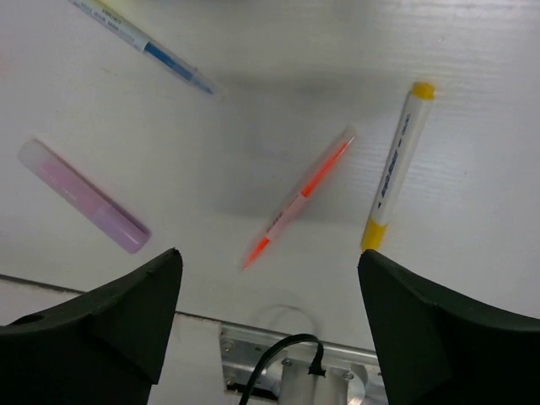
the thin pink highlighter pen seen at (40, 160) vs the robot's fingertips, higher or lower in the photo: higher
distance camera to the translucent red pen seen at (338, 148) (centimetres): 21.3
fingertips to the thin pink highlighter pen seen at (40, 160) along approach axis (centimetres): 12.2
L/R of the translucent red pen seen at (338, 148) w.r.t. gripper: right
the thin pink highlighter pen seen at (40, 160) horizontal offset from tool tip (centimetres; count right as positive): -18.7
